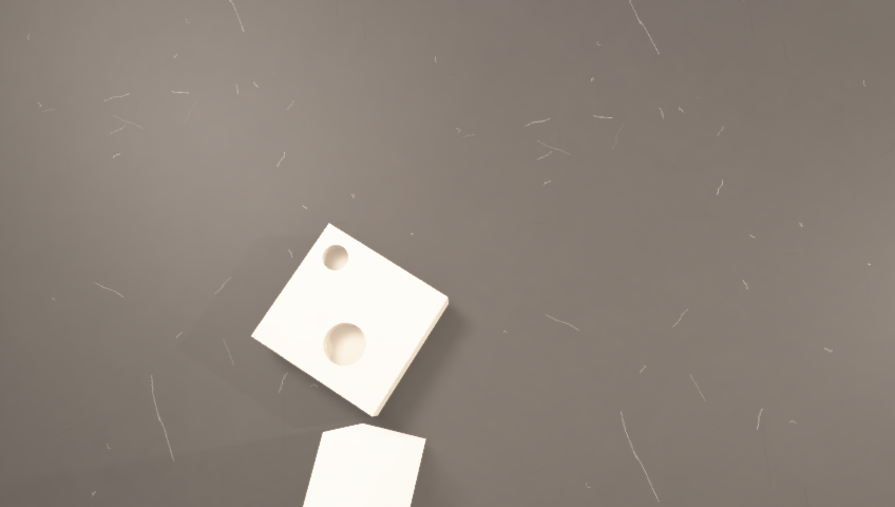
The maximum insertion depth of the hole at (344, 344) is 11 mm.
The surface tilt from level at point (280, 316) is 0°.
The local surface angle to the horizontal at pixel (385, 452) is 71°.
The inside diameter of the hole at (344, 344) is 27 mm.
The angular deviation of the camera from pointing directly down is 13°.
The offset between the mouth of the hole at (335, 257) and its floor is 11 mm.
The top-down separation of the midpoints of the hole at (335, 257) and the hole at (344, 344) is 55 mm.
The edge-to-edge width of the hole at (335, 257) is 17 mm.
